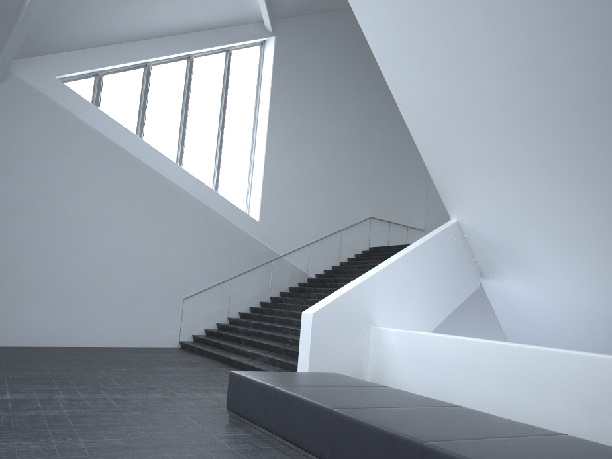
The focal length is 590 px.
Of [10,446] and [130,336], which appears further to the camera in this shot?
[130,336]

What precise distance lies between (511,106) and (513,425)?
20.9 ft

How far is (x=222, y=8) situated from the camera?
15946 millimetres

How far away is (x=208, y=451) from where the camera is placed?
5.43m

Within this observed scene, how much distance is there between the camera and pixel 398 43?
426 inches

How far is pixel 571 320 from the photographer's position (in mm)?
13764

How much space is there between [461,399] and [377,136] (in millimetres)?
14200

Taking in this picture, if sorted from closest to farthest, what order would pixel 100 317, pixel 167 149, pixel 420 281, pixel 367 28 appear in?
pixel 367 28 < pixel 420 281 < pixel 100 317 < pixel 167 149

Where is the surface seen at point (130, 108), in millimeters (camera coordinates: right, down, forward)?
(-4608, -3172, 15390)

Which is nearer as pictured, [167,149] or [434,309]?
[434,309]

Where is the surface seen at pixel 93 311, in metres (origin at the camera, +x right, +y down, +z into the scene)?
(-5.03, 1.94, 13.88)

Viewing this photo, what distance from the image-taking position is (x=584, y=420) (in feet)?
23.0

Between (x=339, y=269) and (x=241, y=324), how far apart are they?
4.12 m

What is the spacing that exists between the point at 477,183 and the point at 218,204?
7352 mm

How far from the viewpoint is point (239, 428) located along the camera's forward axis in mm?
6465

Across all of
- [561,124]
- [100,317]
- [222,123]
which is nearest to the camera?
[561,124]

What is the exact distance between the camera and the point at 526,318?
51.2 feet

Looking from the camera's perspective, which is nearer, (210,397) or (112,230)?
(210,397)

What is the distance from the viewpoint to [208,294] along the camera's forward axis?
637 inches

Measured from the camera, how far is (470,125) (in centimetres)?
1102

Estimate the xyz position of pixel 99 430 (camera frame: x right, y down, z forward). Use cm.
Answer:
(-206, 201, 588)

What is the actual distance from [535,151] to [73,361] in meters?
9.15

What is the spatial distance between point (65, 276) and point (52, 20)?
562 centimetres
